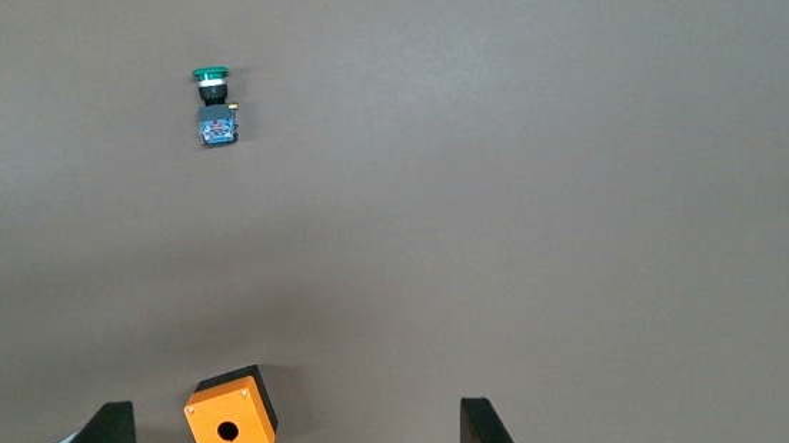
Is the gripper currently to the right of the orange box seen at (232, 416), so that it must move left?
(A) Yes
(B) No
A
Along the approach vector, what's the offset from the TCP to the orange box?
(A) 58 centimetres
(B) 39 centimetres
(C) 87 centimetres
B
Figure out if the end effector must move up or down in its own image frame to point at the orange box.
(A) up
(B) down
B
